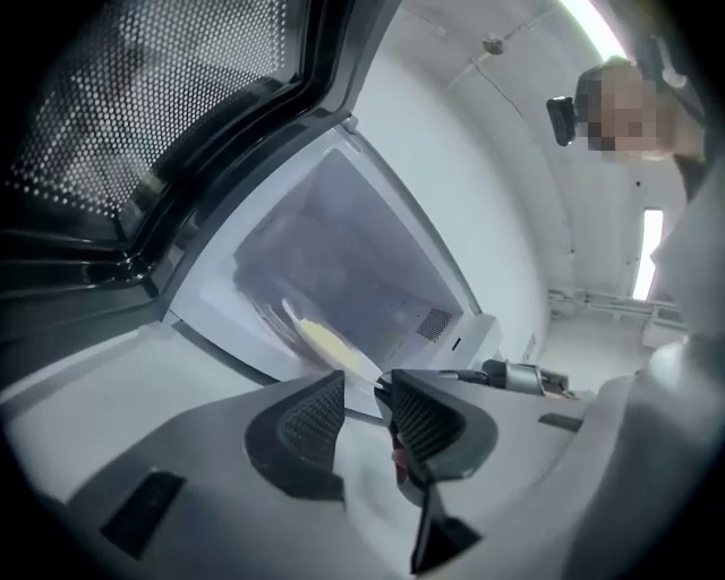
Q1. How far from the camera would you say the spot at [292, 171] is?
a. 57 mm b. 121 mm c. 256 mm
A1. b

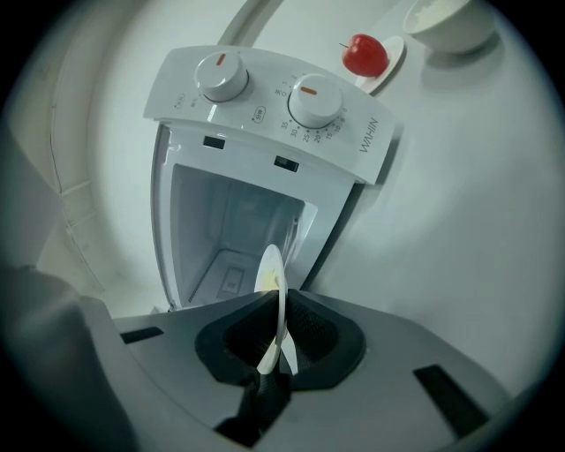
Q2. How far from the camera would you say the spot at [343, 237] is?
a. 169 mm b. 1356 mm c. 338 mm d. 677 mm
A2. a

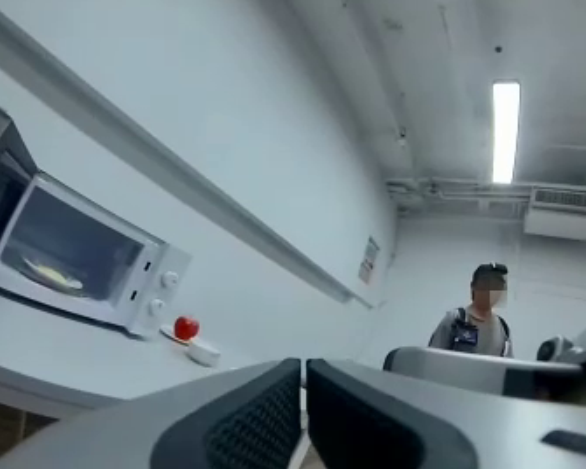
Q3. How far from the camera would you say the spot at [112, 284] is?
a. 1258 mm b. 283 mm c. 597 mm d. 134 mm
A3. c

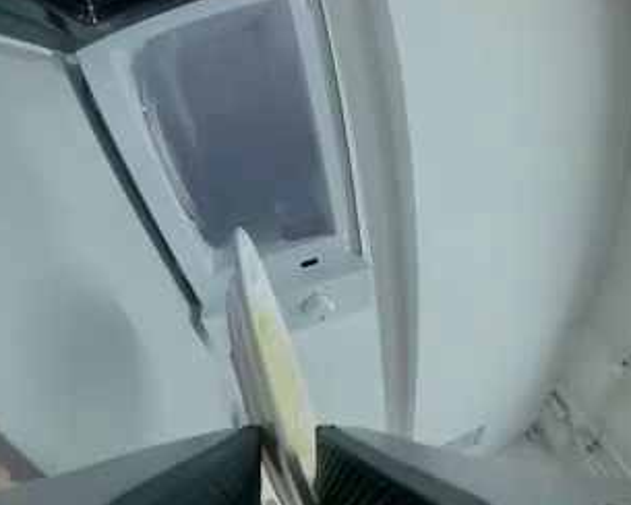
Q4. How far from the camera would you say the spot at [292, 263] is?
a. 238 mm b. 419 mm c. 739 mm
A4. b

